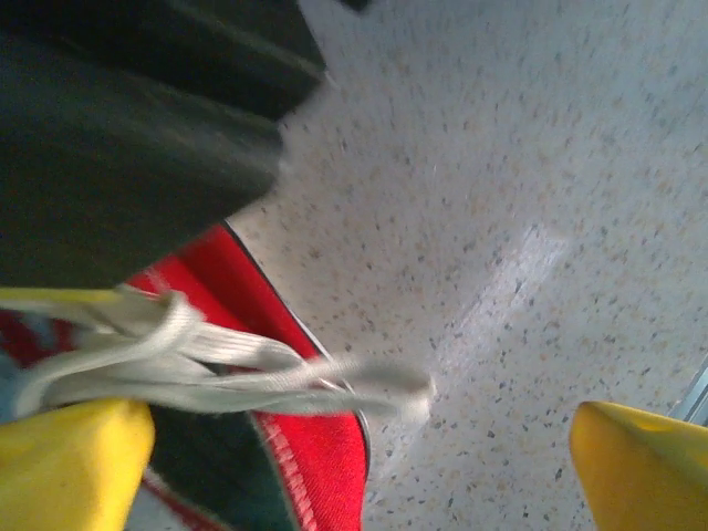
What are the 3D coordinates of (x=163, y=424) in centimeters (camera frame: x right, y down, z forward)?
(-4.8, 4.0, 10.8)

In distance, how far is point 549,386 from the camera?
189mm

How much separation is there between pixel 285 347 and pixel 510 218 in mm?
114

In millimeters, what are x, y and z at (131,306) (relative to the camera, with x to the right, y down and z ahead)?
(-49, 9, 94)

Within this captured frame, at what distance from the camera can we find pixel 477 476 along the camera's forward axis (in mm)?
185

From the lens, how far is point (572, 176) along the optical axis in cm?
19.0

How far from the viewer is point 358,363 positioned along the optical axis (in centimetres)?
17.6

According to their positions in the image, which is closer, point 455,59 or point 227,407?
point 227,407

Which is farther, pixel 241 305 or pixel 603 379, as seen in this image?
pixel 603 379

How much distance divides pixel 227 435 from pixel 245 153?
0.087m

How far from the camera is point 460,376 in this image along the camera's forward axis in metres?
0.183

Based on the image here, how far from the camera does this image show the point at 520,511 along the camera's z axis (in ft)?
0.616

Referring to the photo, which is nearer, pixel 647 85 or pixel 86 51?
pixel 86 51

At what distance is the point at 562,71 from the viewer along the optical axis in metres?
0.189

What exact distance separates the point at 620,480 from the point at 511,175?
0.135 meters

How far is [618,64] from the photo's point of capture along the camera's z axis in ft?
0.634

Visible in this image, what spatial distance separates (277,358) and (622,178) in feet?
0.569
